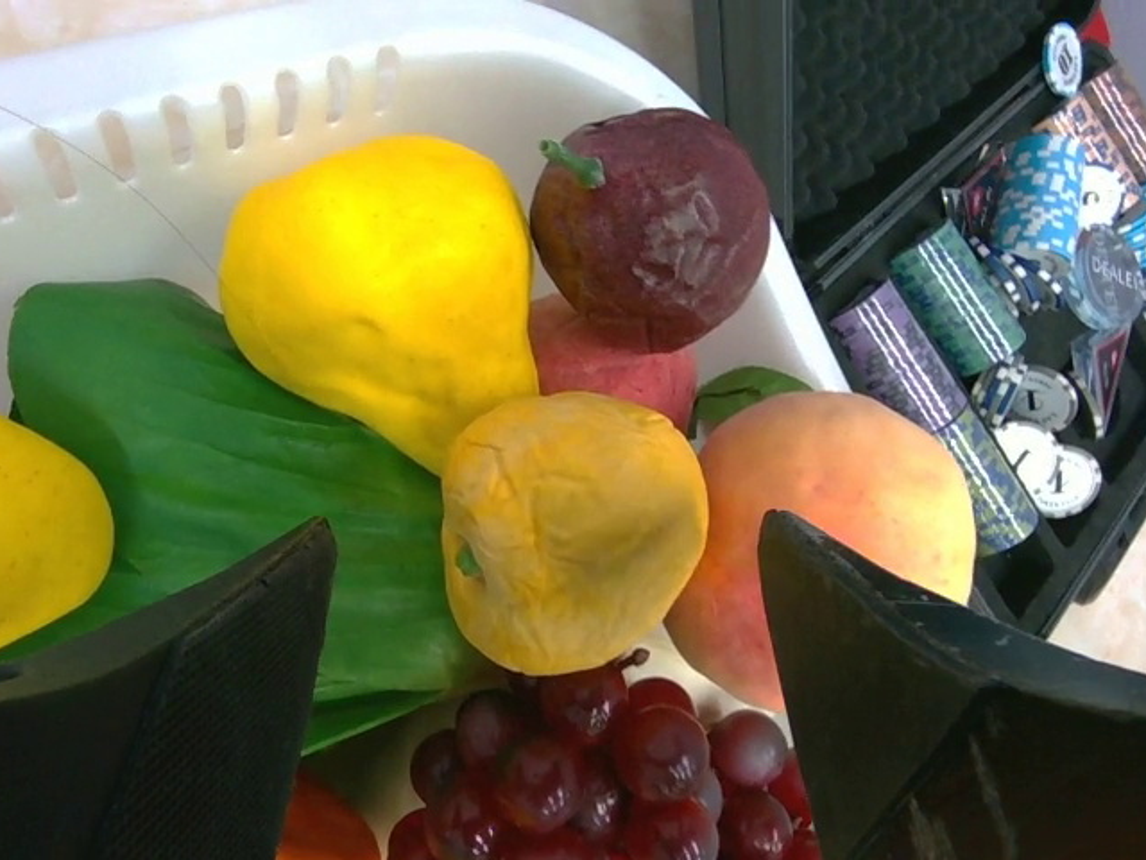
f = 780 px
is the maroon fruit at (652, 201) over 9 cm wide Nope.
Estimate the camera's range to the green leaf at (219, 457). About 17.7 cm.
